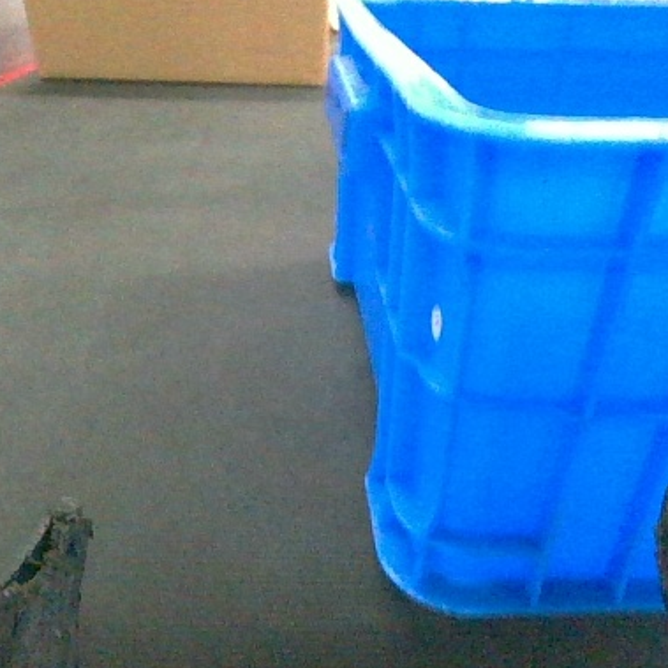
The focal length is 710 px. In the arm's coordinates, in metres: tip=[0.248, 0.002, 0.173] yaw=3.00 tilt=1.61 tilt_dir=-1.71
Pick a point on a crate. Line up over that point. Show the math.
Crate: at (598, 240)
Where the gripper would land: below the picture
Offset right in the picture ≈ 0.060 m
Offset up in the picture ≈ 0.088 m
Picture right, in the arm's axes = (cos(yaw), sin(yaw)) = (cos(3.00), sin(3.00)) = (-0.990, 0.141)
Picture up, in the arm's axes = (-sin(yaw), cos(yaw)) = (-0.141, -0.990)
Move = offset right × picture right + offset up × picture up = 0.060 × (-0.990, 0.141) + 0.088 × (-0.141, -0.990) = (-0.072, -0.079) m
Goal = tip + move = (0.248, 0.002) + (-0.072, -0.079) = (0.176, -0.077) m
Length of the move = √((-0.072)² + (-0.079)²) = 0.107 m
Lined up to begin with (within 0.02 m)? 0.107 ≥ 0.02, so no
